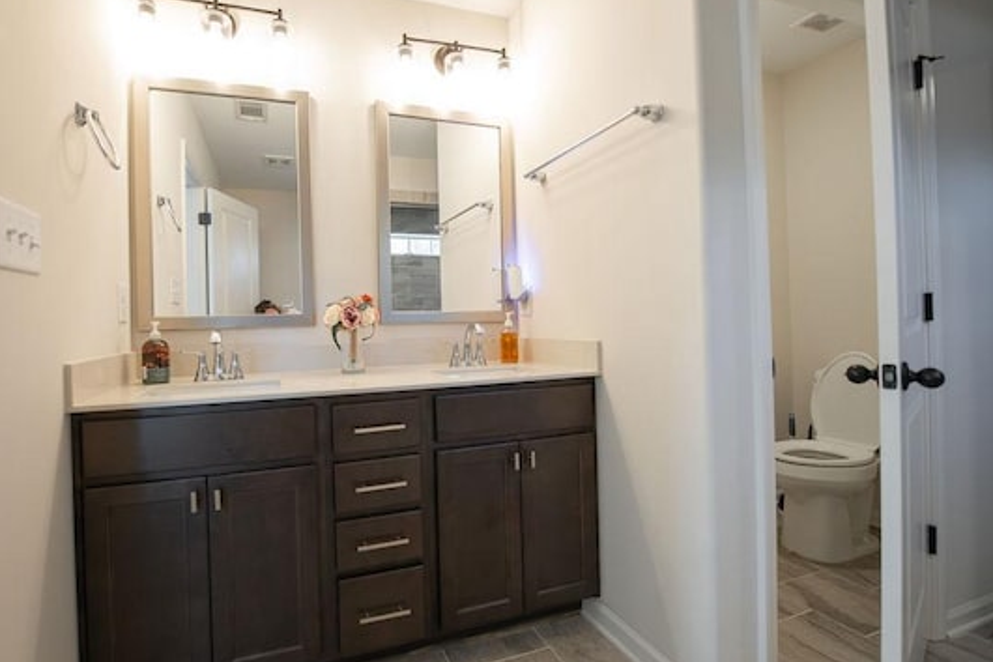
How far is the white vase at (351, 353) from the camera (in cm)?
190.8
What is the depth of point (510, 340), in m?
2.127
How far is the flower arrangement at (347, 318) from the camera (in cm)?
188.8
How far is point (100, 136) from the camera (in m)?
1.403
